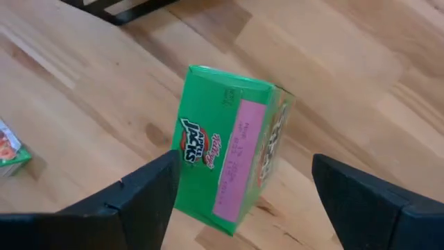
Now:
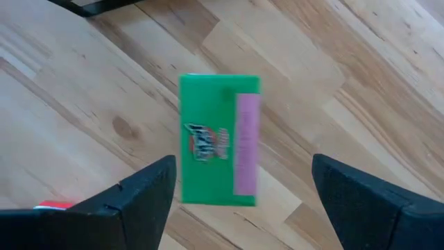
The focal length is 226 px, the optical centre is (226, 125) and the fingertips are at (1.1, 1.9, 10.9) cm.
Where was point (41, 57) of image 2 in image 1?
[80, 68]
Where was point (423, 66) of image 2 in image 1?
out of view
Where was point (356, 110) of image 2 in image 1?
[418, 106]
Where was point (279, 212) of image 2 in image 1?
[326, 227]
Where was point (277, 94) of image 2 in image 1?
[320, 94]
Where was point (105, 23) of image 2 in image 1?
[137, 30]
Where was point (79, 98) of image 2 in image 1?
[114, 106]
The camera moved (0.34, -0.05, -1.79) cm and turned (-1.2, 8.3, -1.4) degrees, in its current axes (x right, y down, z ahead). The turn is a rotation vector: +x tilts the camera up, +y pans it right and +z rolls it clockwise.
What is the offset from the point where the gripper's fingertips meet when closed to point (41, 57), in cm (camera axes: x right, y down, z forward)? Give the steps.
In image 1: (80, 68)
Lens distortion: small
Without the rotation = (80, 68) rotated by (1.2, -8.3, 1.4) degrees = (29, 52)
Parallax in x = 29 - 41 = -12 px
Pixels from centre = 29 - 226 = -197 px
Depth = (focal length * move right - pixels from centre * move ahead) / parallax = (226 * 0.34 - (-197) * (-1.79)) / (-12) = (76.84 - 352.63) / (-12) = -275.79 / (-12) = 23.0 cm
Right of the camera ~ -19.0 cm
Down from the camera ~ -6.9 cm
Offset = (right, down, depth) - fingertips = (-19.0, -6.9, 23.0) - (1.1, 1.9, 10.9) = (-20.1, -8.8, 12.1) cm
Between the fingers? no
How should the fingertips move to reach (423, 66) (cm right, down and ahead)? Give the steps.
In image 1: out of view, so can't triangulate
Estimated depth ~ 22.5 cm
Right of the camera ~ 19.9 cm
Down from the camera ~ -5.9 cm
Offset = (right, down, depth) - fingertips = (19.9, -5.9, 22.5) - (1.1, 1.9, 10.9) = (18.8, -7.8, 11.6) cm
Between the fingers? no
